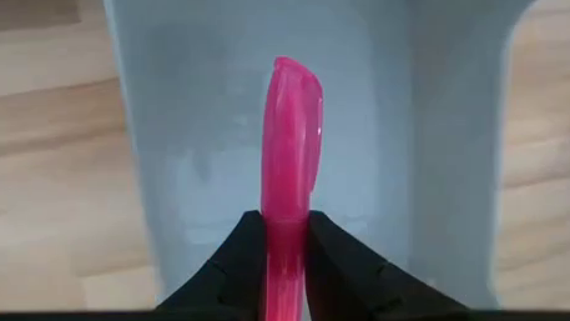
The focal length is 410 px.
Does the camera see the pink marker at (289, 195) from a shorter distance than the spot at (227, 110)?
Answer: yes
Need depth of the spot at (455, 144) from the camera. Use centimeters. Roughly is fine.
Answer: The depth is 19 cm.
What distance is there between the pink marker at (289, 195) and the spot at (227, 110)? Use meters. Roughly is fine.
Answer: I'd say 0.09 m.
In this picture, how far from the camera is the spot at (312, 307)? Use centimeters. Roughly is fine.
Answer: About 9 cm.
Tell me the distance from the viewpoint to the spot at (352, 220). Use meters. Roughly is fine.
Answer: Roughly 0.21 m.
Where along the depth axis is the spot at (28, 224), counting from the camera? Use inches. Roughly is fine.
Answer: Approximately 6 in.
